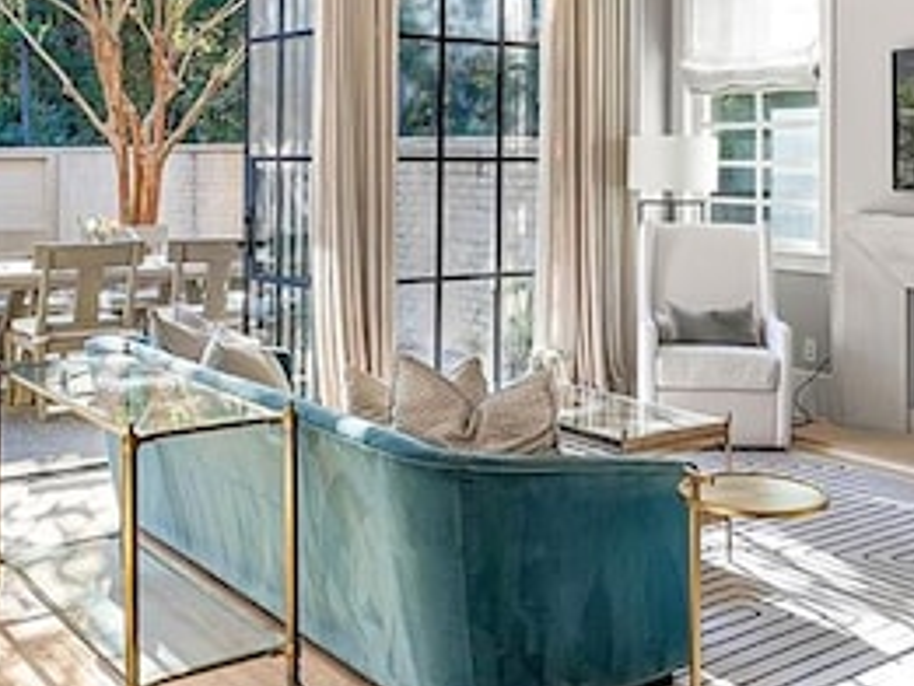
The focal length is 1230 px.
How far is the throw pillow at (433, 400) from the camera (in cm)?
296.5
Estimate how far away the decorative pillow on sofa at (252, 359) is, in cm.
355.1
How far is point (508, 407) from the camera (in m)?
2.951
